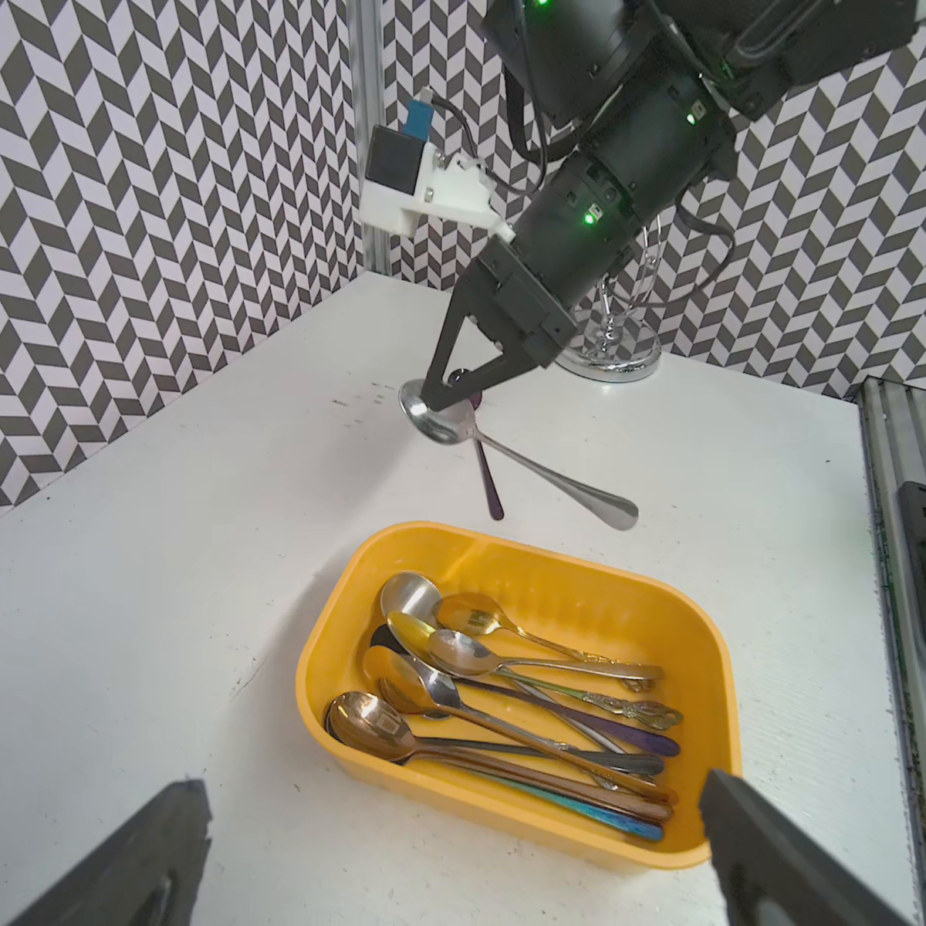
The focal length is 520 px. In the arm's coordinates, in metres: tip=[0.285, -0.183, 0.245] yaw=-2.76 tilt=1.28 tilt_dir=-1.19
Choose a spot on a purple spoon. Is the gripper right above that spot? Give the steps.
Purple spoon: pixel (488, 481)
Going straight down, the gripper lands: below the image
Gap right in the image ≈ 0.070 m
Gap up in the image ≈ 0.322 m
Image right, in the arm's axes = (cos(yaw), sin(yaw)) = (cos(-2.76), sin(-2.76)) = (-0.928, -0.372)
Image up, in the arm's axes = (-sin(yaw), cos(yaw)) = (0.372, -0.928)
Move = gap right × image right + gap up × image up = 0.070 × (-0.928, -0.372) + 0.322 × (0.372, -0.928) = (0.055, -0.325) m
New position = tip + move = (0.285, -0.183) + (0.055, -0.325) = (0.340, -0.508) m
Distance to move = √(0.055² + (-0.325)²) = 0.330 m
Lined up (within 0.02 m)? 0.330 ≥ 0.02, so no
